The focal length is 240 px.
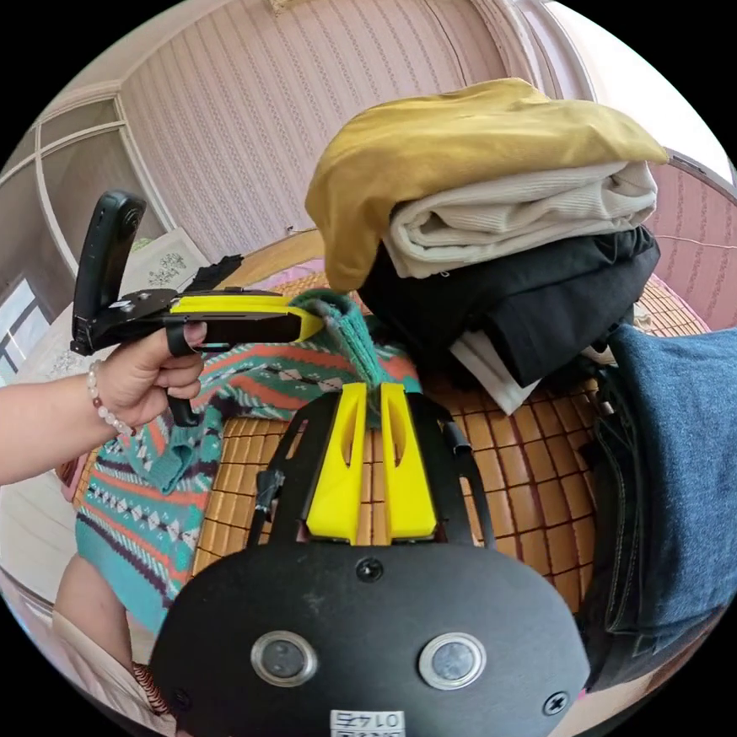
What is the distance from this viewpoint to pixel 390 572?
0.131 feet

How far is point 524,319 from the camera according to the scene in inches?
7.61

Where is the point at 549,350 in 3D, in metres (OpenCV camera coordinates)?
(0.179, -0.020, 0.195)

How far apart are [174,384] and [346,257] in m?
0.187

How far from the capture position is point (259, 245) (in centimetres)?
182.6

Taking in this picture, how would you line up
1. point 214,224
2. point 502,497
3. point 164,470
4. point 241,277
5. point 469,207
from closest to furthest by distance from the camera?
point 469,207
point 502,497
point 164,470
point 241,277
point 214,224

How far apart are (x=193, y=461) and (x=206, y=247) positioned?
2318mm

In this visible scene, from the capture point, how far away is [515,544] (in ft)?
0.538

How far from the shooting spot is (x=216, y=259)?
1.860 meters

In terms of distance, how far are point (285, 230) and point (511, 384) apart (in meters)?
2.105

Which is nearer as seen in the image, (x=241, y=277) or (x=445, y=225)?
(x=445, y=225)

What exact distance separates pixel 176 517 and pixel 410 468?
0.404 meters

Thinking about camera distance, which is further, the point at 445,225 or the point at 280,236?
the point at 280,236

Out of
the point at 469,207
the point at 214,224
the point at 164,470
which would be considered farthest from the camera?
the point at 214,224

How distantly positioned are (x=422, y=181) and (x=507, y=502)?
284 mm

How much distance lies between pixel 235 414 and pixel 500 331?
434 mm

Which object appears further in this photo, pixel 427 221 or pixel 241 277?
pixel 241 277

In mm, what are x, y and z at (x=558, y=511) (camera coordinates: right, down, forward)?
(197, 144, 167)

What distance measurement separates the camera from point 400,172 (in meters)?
0.117

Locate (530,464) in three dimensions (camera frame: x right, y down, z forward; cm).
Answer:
(18.0, 10.3, 21.1)

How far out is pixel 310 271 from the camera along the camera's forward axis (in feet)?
2.729

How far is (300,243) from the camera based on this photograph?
1298mm

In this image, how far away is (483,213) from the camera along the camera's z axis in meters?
0.150
